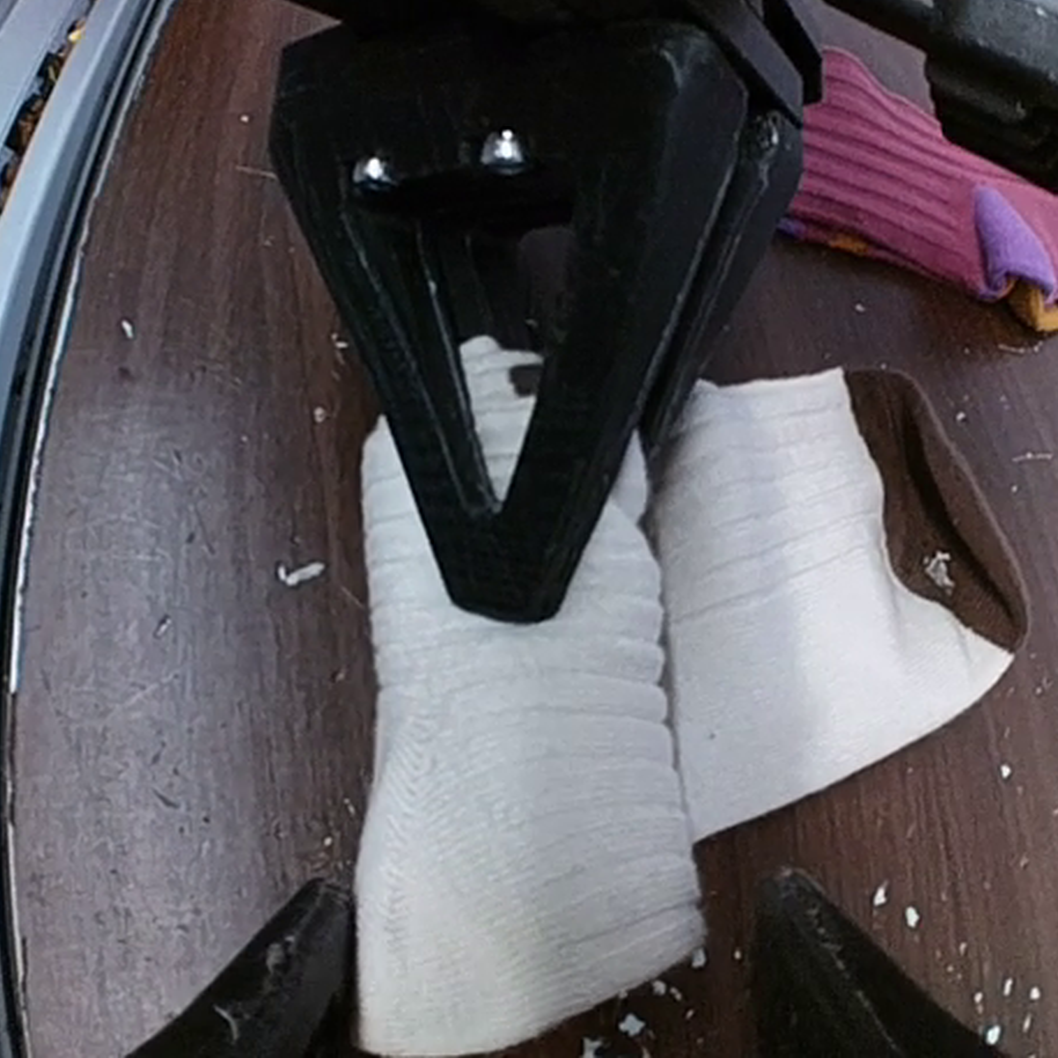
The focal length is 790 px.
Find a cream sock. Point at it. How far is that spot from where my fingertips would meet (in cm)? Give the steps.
Where the fingertips would meet: at (558, 920), depth ~ 9.2 cm
Cream sock: at (526, 883), depth ~ 8.5 cm
Ahead = object depth - fingertip depth = 8.5 - 9.2 = -0.7 cm
Right of the fingertips ~ -0.4 cm
Down from the fingertips ~ -0.9 cm
Total distance = sqrt(ahead**2 + right**2 + down**2) = sqrt((-0.7)**2 + (-0.4)**2 + (-0.9)**2) = 1.2 cm
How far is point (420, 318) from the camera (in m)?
0.104
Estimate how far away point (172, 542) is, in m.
0.129
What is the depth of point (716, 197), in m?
0.090
